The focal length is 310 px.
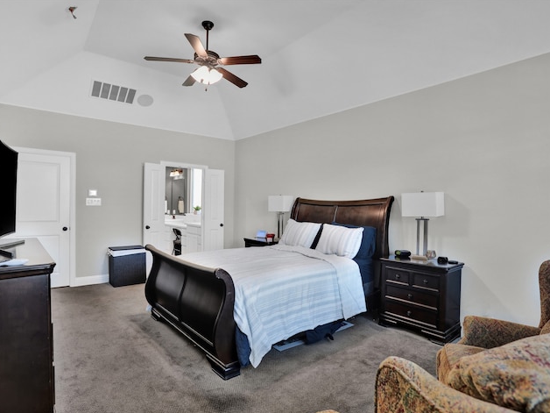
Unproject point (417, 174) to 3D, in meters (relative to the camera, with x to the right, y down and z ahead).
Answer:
(1.77, -0.39, 3.89)

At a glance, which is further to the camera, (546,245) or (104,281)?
(104,281)

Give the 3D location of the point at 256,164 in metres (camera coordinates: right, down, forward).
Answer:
(-0.39, -0.87, 6.49)

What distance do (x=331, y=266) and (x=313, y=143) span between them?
8.36ft

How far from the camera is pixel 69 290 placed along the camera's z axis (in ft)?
16.1

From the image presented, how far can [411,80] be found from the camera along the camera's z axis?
12.5 ft

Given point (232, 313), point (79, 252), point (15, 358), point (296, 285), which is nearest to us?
point (15, 358)

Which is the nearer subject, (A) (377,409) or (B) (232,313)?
(A) (377,409)

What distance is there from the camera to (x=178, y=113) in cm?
600

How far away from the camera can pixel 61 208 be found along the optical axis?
5.06 m

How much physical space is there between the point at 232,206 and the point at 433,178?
14.4 ft

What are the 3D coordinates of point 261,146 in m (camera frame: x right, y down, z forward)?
(-0.28, -1.21, 6.36)

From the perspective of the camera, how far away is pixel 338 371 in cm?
262

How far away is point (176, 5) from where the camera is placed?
11.4ft

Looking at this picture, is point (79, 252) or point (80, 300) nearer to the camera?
point (80, 300)

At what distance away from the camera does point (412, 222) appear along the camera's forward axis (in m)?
3.94

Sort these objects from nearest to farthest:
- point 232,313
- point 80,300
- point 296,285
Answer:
point 232,313 < point 296,285 < point 80,300

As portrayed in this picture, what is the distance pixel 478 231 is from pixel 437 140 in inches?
44.6

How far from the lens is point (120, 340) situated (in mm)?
3154

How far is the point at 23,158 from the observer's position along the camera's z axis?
4.73m

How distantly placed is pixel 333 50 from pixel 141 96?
3.43 meters

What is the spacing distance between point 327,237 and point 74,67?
4520mm

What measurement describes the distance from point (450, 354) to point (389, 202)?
8.16 feet
